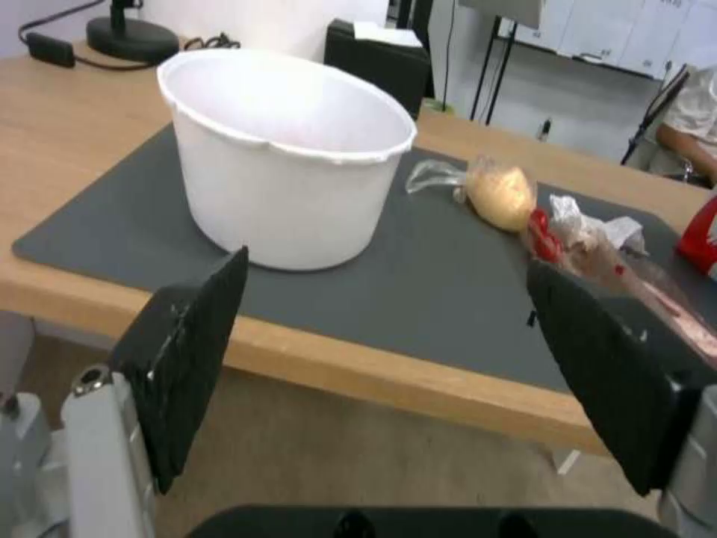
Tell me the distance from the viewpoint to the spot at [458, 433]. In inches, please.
48.5

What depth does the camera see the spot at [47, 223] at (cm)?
29.2

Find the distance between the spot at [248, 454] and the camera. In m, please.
1.044

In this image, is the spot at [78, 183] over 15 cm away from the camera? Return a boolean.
true

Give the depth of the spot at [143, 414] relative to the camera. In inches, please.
2.9

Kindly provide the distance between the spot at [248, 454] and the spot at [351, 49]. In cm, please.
85.7

